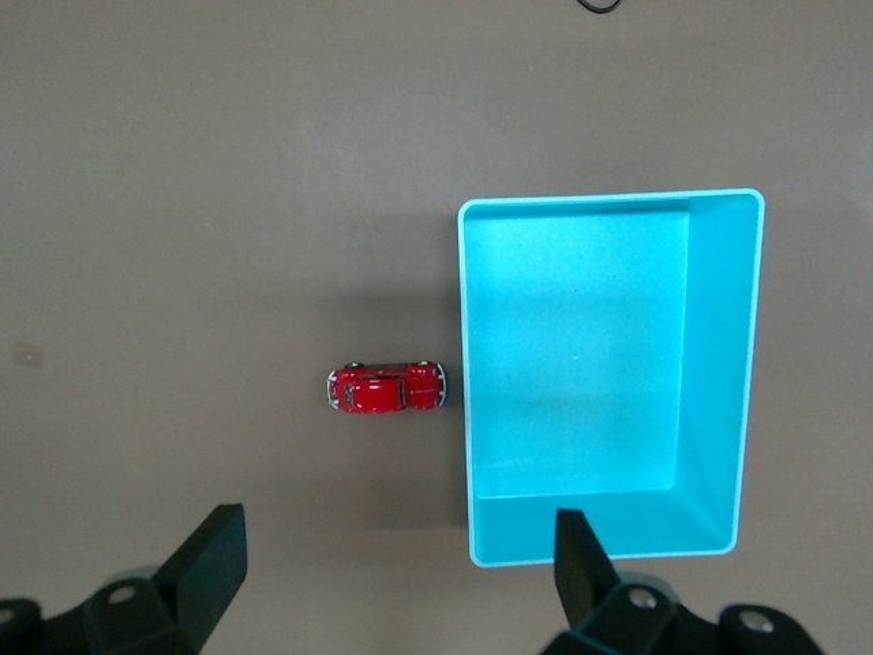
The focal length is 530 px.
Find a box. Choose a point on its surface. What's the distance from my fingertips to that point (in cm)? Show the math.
Where the fingertips would meet: at (404, 521), depth ≈ 16.4 cm
Box: at (716, 410), depth ≈ 48.1 cm
Ahead = object depth - fingertip depth = 48.1 - 16.4 = 31.7 cm
Right of the fingertips ≈ 26.5 cm
Down from the fingertips ≈ 1.4 cm
Straight-line distance = √(ahead² + right² + down²) = √(31.7² + 26.5² + 1.4²) = 41.3 cm
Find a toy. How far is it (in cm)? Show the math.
Position in the image: (386, 389)
Opposite edges: (328, 389), (446, 387)
Apparent size = √((446 - 328)² + (389 - 387)²) = 118 px
Actual size ≈ 11.7 cm
Distance from the camera = focal length × actual size / apparent size = 530 × 11.7 / 118 = 52.6 cm
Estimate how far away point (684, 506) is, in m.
0.534
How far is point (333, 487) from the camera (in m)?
0.557
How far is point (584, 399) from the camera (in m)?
0.541
